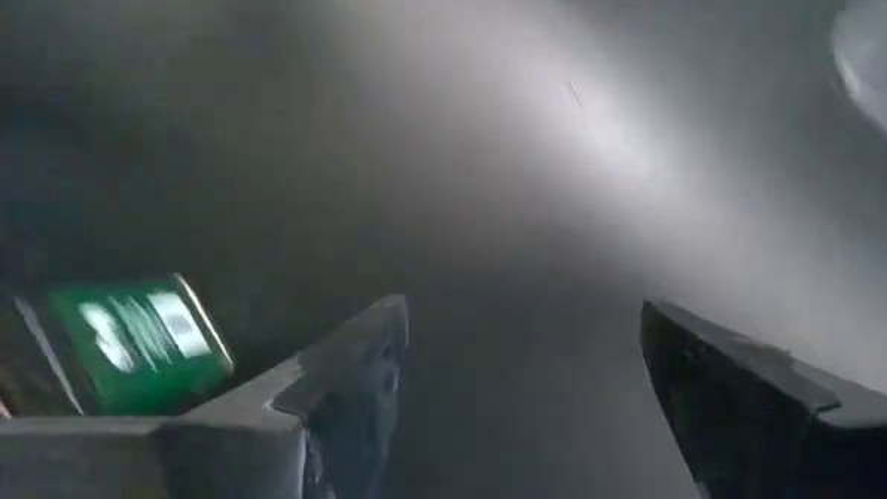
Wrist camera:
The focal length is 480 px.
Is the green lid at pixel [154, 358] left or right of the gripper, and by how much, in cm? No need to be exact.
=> Left by 17 cm
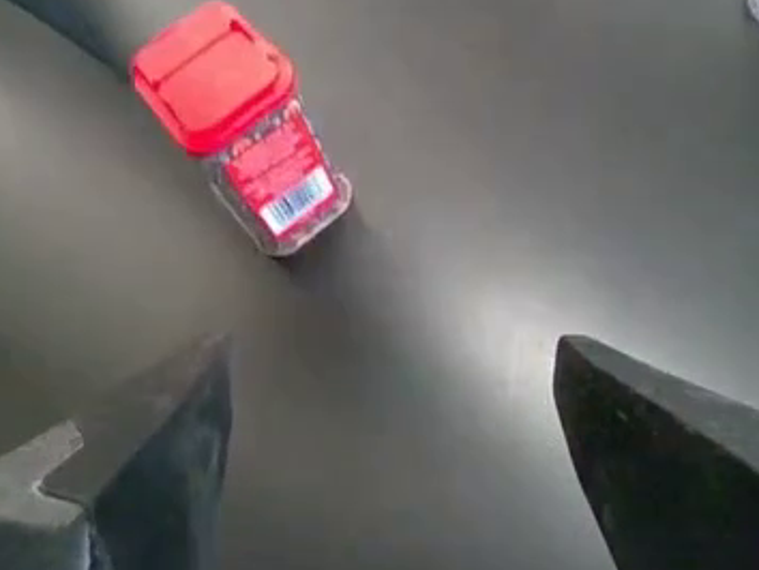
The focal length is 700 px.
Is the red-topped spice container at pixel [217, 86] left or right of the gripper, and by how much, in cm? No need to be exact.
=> Left by 5 cm
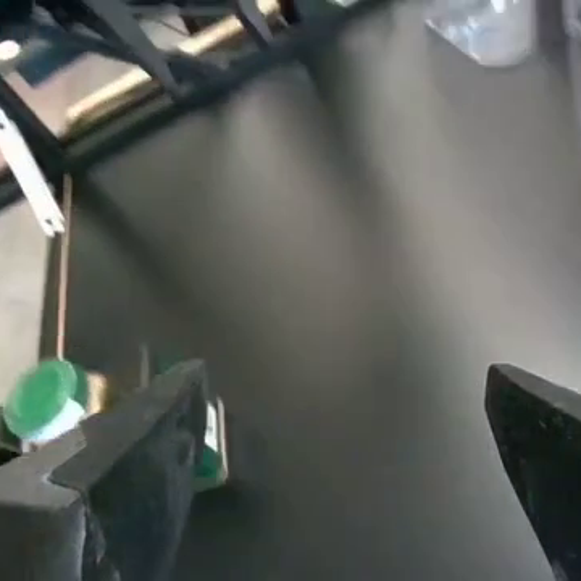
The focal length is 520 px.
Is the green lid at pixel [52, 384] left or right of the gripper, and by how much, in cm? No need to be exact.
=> Left by 14 cm
